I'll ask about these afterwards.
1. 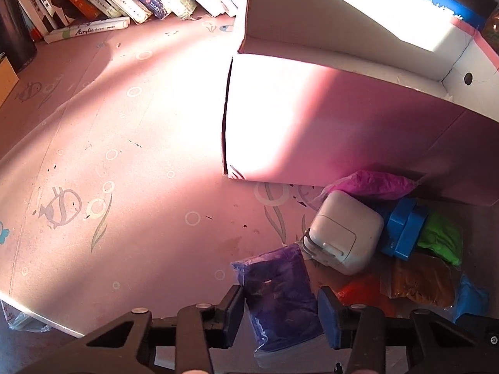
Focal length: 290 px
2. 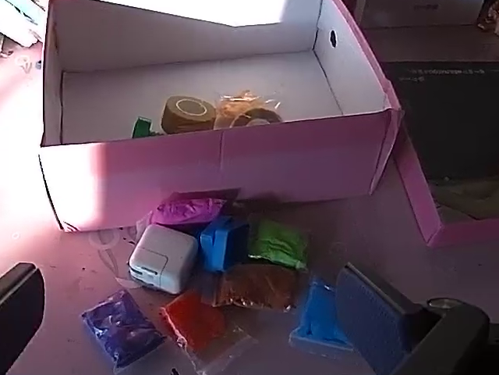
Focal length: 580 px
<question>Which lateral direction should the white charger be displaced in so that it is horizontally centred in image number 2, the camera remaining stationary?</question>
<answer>right</answer>
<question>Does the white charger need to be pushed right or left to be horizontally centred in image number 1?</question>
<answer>left</answer>
